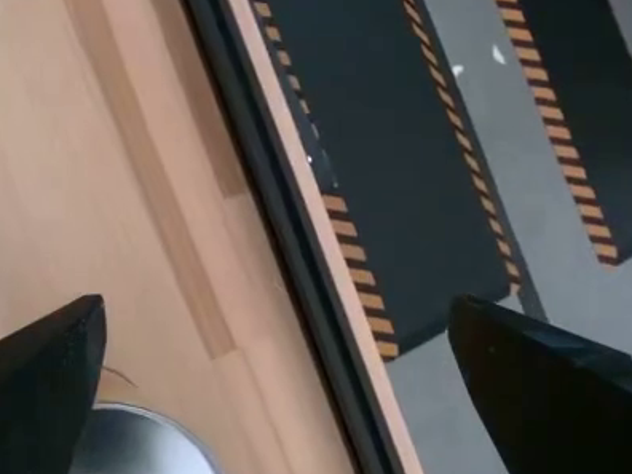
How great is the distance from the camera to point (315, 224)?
0.275 meters

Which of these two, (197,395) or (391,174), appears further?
(391,174)

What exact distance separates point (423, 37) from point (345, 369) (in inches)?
48.90

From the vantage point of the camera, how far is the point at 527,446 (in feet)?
0.296

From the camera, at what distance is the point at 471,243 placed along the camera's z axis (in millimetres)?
1336

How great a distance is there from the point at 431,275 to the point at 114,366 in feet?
3.697

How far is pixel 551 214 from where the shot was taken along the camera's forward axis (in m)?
1.474

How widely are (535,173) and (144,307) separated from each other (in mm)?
1428

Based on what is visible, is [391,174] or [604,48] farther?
[604,48]

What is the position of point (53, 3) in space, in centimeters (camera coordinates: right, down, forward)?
(-10.9, -9.8, 20.0)

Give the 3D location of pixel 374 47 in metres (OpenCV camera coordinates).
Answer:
(0.137, -0.460, 1.277)

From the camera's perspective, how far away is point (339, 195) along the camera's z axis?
3.859ft

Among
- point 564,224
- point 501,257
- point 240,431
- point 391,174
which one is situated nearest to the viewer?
point 240,431

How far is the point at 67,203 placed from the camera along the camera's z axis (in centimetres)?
19.5

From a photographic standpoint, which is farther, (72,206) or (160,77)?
(160,77)

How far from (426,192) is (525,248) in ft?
1.075

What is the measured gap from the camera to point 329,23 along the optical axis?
1.227 metres

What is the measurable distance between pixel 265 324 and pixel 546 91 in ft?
4.810

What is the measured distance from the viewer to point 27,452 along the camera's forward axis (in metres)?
0.069

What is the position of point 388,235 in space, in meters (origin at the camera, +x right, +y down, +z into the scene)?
(0.161, -0.004, 1.225)

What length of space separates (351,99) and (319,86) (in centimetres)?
8.5

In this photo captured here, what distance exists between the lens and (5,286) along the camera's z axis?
18.1 centimetres

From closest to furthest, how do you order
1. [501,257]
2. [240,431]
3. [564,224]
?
[240,431], [501,257], [564,224]
